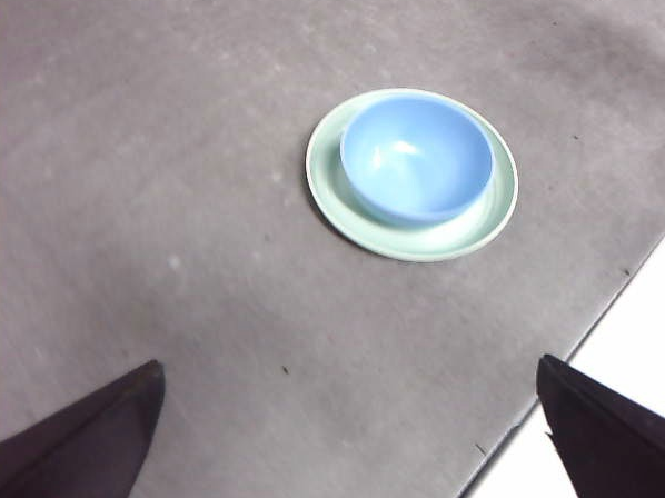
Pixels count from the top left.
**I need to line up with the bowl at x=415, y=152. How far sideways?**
Laterally, the bowl lies away from the gripper tips by 2.4 in to the right.

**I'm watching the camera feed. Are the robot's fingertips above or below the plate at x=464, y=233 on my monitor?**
In the 2D image, the robot's fingertips are below the plate at x=464, y=233.

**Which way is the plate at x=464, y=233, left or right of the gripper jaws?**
Relative to the gripper, the plate is on the right.

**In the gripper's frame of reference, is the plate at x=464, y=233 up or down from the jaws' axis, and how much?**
For the arm to point straight at the plate at x=464, y=233, its up/down shift in the gripper's frame is 3.1 in down.

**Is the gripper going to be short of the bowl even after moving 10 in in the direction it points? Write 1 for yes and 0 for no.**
1

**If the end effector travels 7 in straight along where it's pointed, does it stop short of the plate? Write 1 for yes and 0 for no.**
1

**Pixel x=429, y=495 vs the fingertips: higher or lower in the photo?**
In the photo, pixel x=429, y=495 appears lower than the fingertips.

